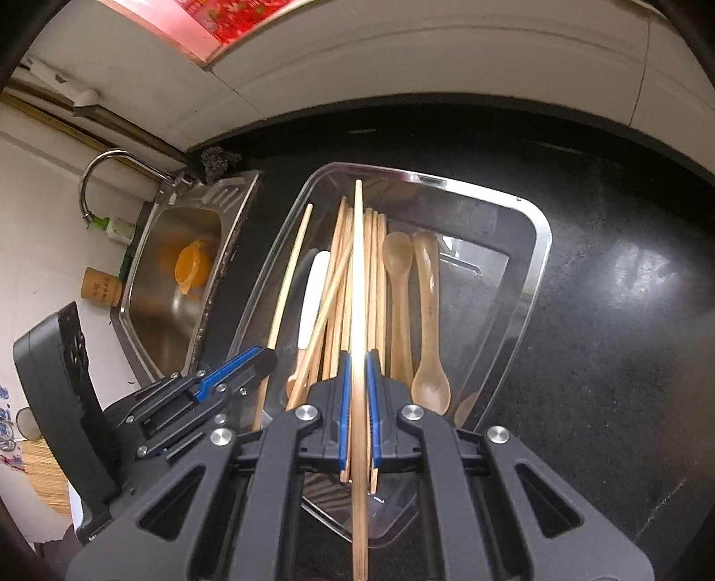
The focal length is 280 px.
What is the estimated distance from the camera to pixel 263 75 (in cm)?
24.1

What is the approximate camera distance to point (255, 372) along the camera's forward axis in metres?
0.165

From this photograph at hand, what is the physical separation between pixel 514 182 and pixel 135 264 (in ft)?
2.741

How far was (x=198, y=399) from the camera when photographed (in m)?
0.134

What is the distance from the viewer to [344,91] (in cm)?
24.6

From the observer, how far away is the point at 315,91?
0.846 feet

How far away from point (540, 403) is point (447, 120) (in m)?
0.267

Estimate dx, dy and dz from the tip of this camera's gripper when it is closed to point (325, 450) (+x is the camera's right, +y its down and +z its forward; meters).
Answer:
(-0.010, 0.007, -0.062)

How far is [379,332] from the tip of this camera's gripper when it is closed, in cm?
7.8

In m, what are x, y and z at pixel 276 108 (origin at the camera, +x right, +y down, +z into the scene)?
(-0.112, -0.255, 0.308)

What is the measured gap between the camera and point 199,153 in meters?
0.505

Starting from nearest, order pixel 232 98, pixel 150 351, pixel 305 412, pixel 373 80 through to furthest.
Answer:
pixel 305 412 < pixel 373 80 < pixel 232 98 < pixel 150 351

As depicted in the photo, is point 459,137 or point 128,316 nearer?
point 459,137

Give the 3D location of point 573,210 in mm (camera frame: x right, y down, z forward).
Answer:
(182, -70, 173)

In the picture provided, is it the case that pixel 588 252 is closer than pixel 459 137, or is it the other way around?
pixel 588 252

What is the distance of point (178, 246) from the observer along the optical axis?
63.7 centimetres

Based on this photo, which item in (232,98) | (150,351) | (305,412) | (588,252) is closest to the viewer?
(305,412)

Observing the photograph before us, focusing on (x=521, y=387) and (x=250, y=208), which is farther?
(x=250, y=208)

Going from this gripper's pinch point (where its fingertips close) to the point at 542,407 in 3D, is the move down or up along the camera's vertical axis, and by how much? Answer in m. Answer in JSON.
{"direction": "down", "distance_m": 0.048}

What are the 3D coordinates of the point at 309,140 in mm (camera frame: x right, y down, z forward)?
(-67, -211, 338)

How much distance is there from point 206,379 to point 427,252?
0.610ft

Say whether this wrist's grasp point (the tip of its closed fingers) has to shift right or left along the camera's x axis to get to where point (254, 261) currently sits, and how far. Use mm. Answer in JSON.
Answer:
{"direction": "left", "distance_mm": 127}

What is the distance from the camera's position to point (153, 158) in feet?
1.662

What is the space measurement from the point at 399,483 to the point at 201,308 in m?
0.333

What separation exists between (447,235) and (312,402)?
0.183 metres

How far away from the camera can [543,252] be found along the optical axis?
0.481ft

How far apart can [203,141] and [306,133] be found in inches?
11.86
